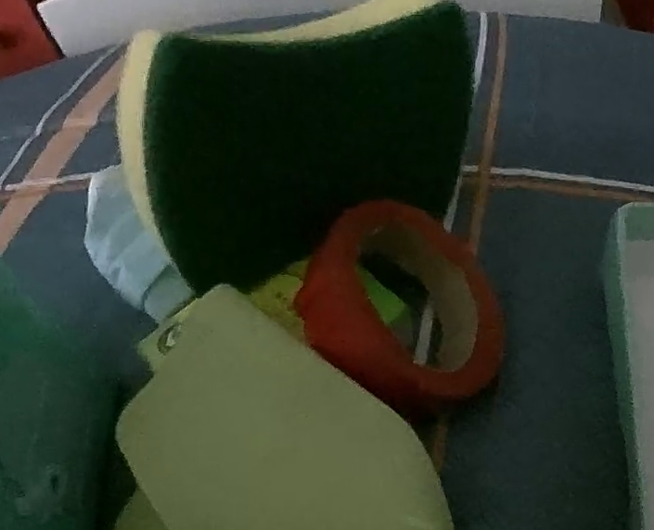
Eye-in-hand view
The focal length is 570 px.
At what distance from the camera does the spot at pixel (424, 81) appear? Round it. Write numbers in words. fifteen centimetres
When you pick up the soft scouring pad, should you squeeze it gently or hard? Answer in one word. Gently
Figure out whether the spot at pixel (198, 40) or the spot at pixel (469, 421) is nearer the camera. the spot at pixel (198, 40)
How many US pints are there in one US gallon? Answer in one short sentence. There are eight US pints in one US gallon.
Tell me how far it is between the yellow-and-green sponge near (301, 134) and the spot at pixel (23, 373). Round it. Write numbers in words. nine centimetres
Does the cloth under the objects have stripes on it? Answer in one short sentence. Yes, the cloth has white and orange-brown stripes.
camera to the yellow-and-green sponge near (301, 134) distance pls
Round it. Write numbers in words. fourteen centimetres
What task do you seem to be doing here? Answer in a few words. Picking up or sorting household items
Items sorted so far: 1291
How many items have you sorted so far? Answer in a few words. 1291 items
